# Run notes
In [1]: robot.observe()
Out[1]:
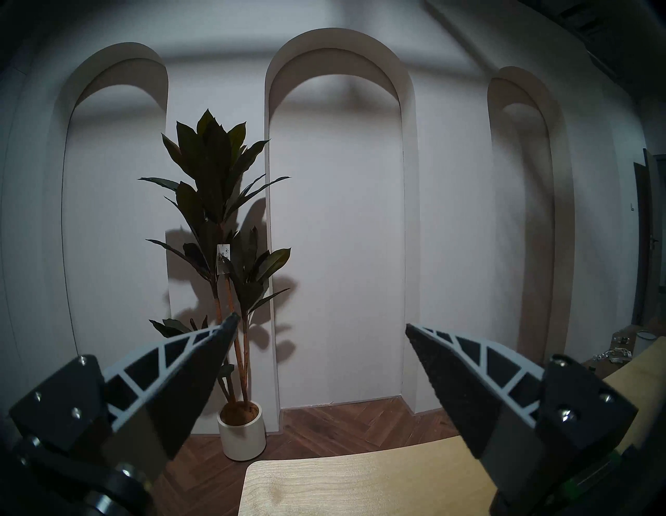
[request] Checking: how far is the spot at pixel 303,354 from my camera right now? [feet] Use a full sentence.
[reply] The z-distance from the camera to the spot at pixel 303,354 is 5 feet.
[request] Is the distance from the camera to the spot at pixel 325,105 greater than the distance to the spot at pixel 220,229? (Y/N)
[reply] Y
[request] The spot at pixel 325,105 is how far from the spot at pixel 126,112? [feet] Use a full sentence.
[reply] The actual distance between the spot at pixel 126,112 and the spot at pixel 325,105 is close to 4 feet.
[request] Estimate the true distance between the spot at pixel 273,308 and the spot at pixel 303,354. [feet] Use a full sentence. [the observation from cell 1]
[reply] In the real scene, the spot at pixel 273,308 and the spot at pixel 303,354 are separated by 1 foot, point to point.
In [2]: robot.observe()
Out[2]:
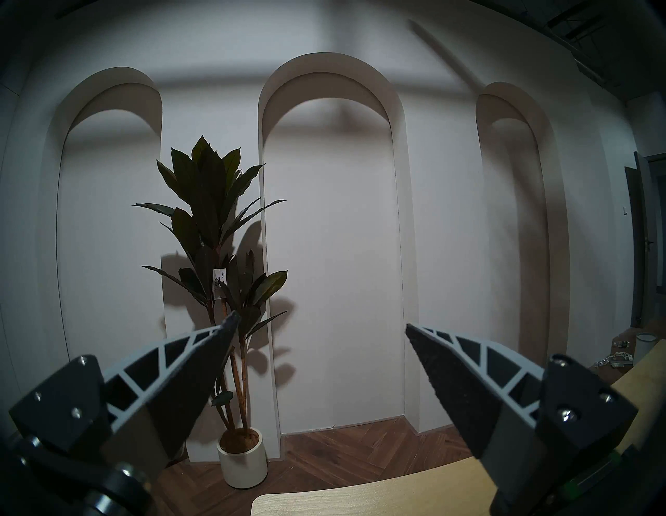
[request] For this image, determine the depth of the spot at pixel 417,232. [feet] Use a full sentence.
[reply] Looking through the camera, the spot at pixel 417,232 is about 4 feet away.
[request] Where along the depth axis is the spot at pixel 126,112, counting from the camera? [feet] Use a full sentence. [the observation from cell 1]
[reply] The spot at pixel 126,112 lies at roughly 4 feet from the camera.
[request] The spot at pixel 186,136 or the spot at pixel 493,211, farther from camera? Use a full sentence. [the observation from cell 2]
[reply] Between the spot at pixel 186,136 and the spot at pixel 493,211, the more distant from the lens is the spot at pixel 493,211.
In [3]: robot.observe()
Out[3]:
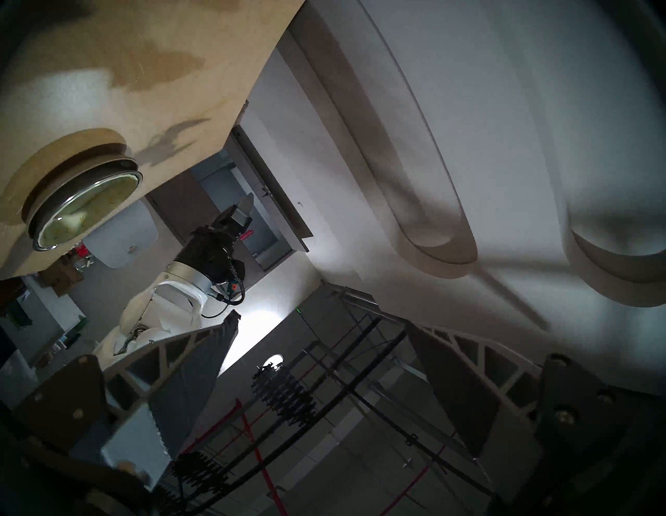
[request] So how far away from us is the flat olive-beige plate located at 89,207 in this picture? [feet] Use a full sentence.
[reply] The distance between the camera and the flat olive-beige plate located at 89,207 comes out to 1 foot.
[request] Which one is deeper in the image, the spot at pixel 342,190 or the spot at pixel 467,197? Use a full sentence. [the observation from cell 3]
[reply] For the spot at pixel 467,197 versus the spot at pixel 342,190, the deeper object is the spot at pixel 342,190.
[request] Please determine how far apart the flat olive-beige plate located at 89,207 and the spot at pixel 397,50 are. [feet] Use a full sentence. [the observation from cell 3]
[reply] The actual distance between the flat olive-beige plate located at 89,207 and the spot at pixel 397,50 is close to 4 feet.
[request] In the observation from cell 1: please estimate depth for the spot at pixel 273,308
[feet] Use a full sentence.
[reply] The range from the camera to the spot at pixel 273,308 is 5 feet.
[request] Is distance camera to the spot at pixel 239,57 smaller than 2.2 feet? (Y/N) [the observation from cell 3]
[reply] Y
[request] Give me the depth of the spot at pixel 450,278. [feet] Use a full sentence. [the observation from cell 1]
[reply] The distance between the lens and the spot at pixel 450,278 is 4 feet.
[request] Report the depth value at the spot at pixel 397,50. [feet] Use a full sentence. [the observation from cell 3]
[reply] From the lens, the spot at pixel 397,50 is about 3 feet away.
